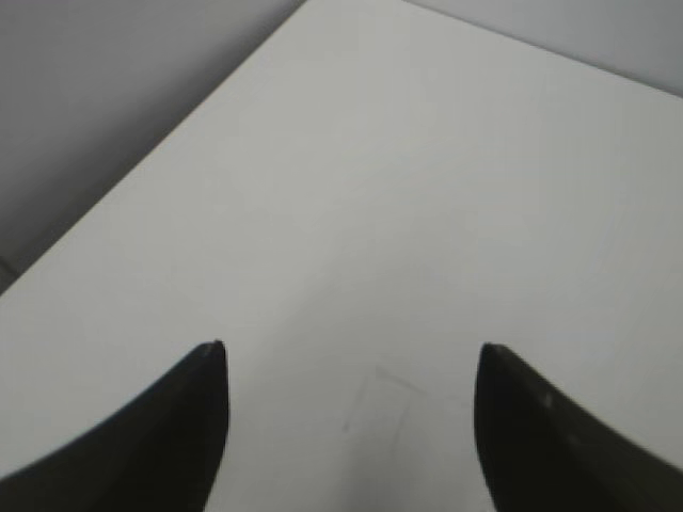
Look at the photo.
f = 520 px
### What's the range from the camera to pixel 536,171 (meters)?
I'd say 0.373 m.

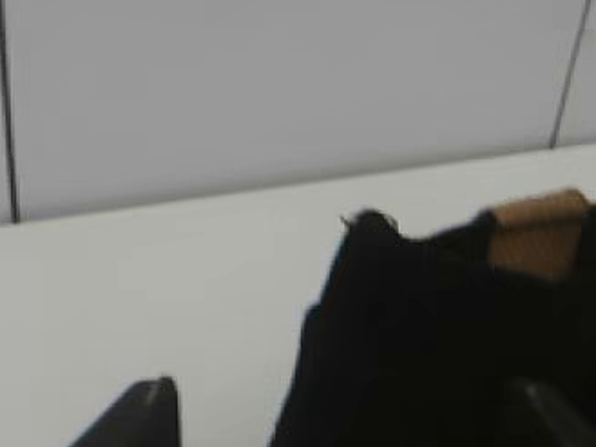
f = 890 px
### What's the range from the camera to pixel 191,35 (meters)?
I'd say 0.512 m.

